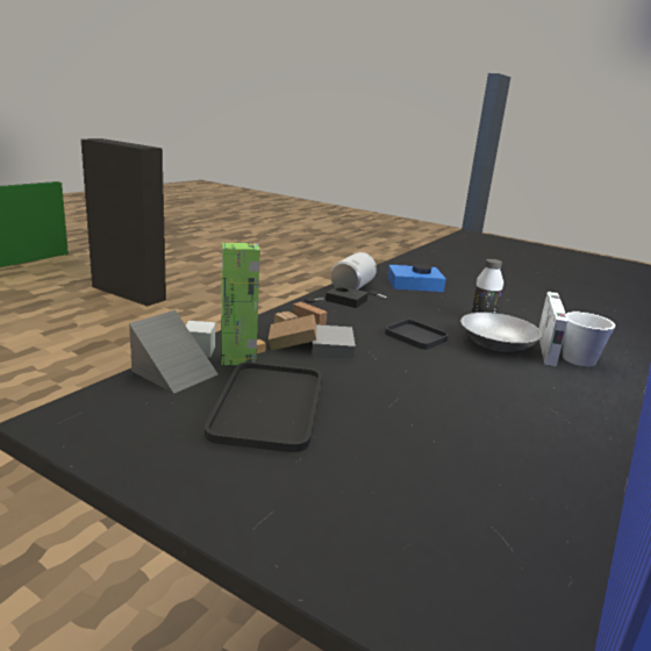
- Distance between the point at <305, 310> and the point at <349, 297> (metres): 0.144 m
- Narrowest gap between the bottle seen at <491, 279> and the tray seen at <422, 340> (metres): 0.114 m
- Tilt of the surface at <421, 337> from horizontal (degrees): 5 degrees
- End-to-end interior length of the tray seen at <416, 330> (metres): 0.093 m
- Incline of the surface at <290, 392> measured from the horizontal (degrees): 0 degrees
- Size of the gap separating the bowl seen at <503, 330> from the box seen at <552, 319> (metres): 0.008 m
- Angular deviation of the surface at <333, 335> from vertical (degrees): 90 degrees
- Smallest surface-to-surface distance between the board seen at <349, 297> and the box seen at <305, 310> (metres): 0.108 m
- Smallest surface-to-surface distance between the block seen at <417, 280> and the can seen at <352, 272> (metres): 0.044 m
